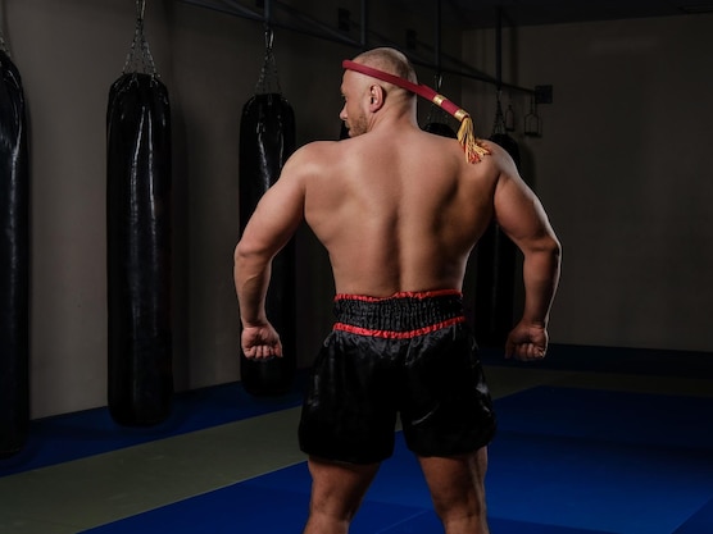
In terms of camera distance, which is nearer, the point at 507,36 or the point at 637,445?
the point at 637,445

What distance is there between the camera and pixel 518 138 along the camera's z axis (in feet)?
33.8

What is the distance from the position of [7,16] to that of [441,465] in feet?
13.3

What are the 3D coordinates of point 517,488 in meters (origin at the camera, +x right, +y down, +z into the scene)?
(0.64, 0.89, 4.42)

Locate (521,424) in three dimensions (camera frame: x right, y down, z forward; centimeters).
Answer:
(88, 85, 594)

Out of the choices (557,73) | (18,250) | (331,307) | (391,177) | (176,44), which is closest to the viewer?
(391,177)

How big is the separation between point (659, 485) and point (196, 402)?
2955 mm

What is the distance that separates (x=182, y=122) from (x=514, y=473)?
127 inches

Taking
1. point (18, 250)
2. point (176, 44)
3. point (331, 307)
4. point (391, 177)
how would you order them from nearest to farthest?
1. point (391, 177)
2. point (18, 250)
3. point (176, 44)
4. point (331, 307)

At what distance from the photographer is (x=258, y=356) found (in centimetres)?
263

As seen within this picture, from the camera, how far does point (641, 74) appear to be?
9.72 metres

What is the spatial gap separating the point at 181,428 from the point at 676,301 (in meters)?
5.36

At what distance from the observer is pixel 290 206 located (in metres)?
2.45

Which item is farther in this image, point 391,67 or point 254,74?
point 254,74

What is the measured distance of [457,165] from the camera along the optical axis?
2.44m

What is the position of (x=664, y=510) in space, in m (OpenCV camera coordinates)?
(1.15, 0.91, 4.11)

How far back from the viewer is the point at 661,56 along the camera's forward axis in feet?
31.6

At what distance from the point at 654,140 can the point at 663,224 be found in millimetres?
746

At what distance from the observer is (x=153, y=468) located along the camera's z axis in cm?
475

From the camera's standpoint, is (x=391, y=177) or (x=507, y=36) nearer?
(x=391, y=177)

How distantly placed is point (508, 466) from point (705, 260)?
17.3 feet

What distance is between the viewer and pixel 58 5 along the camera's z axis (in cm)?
588

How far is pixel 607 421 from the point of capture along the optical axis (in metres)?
6.01
